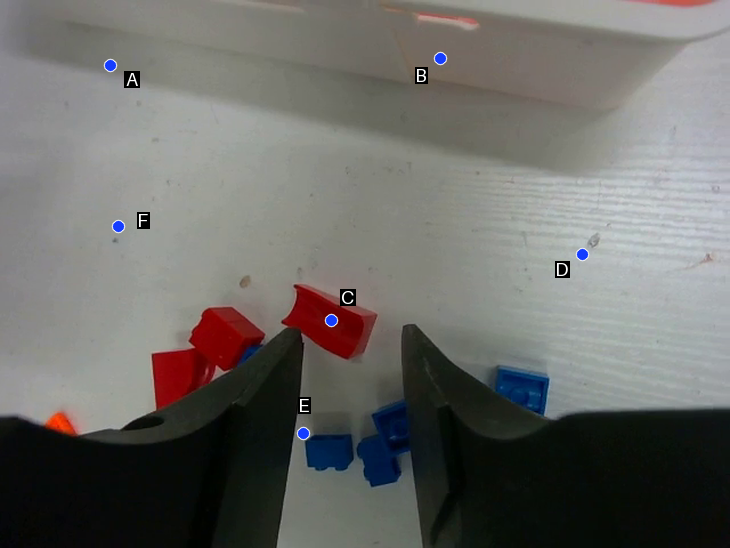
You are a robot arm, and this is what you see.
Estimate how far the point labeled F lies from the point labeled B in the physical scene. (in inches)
It's about 6.2 in.
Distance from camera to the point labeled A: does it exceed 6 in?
yes
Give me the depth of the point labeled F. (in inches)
I'd estimate 8.0 in.
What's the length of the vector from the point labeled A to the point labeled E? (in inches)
approx 7.4 in
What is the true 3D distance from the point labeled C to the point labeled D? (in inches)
About 3.5 in, straight-line.
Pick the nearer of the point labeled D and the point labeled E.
The nearer one is the point labeled D.
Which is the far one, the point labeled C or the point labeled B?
I think the point labeled C.
